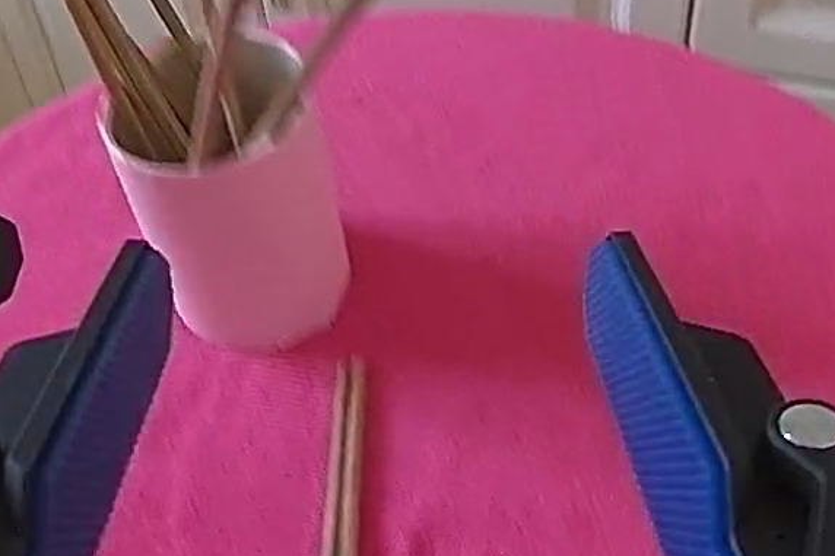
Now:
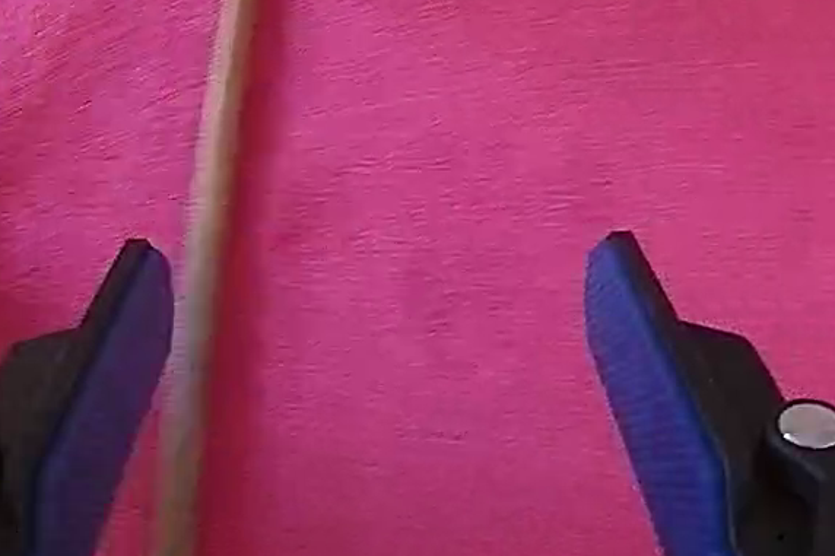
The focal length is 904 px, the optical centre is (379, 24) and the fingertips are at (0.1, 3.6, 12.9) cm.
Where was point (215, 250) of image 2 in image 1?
out of view
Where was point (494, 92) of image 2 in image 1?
[529, 476]
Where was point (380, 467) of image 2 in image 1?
out of view
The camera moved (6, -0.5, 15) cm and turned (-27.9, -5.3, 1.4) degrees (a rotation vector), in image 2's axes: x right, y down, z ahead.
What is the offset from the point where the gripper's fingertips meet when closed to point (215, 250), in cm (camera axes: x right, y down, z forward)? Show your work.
In image 1: out of view, so can't triangulate
Depth by eye ≈ 16.9 cm
Right of the camera ≈ -3.2 cm
Down from the camera ≈ 4.4 cm
From the fingertips = (right, down, depth) − fingertips = (-3.2, 4.4, 16.9) − (0.1, 3.6, 12.9) = (-3.3, 0.8, 4.0) cm
Would the fingertips close on that exact spot? no
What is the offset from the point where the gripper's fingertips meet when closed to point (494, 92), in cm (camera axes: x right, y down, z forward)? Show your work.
In image 1: (529, 476)
Lens distortion: too large to triangulate
Depth by eye ≈ 17.5 cm
Right of the camera = (x − centre x) × depth ÷ focal length = (494 − 379) × 17.5 ÷ 904 = 2.2 cm
Down from the camera = (y − centre y) × depth ÷ focal length = (92 − 24) × 17.5 ÷ 904 = 1.3 cm
From the fingertips = (right, down, depth) − fingertips = (2.2, 1.3, 17.5) − (0.1, 3.6, 12.9) = (2.1, -2.3, 4.6) cm
Would the fingertips close on that exact spot? no
